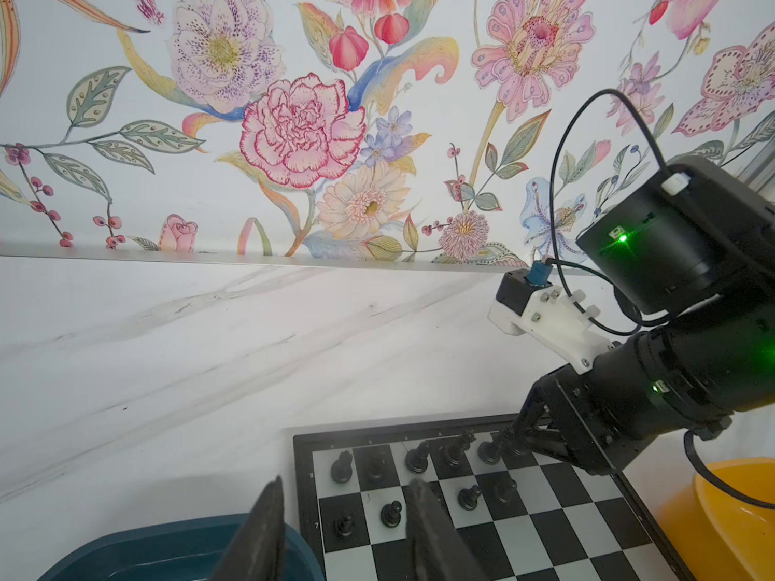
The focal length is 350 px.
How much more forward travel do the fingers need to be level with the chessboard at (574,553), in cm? 10.5 cm
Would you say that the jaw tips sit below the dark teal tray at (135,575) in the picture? no
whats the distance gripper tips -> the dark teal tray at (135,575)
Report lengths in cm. 22.3 cm
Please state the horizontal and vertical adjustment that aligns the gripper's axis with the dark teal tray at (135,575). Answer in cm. left by 13.6 cm, down by 16.3 cm
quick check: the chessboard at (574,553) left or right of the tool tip right
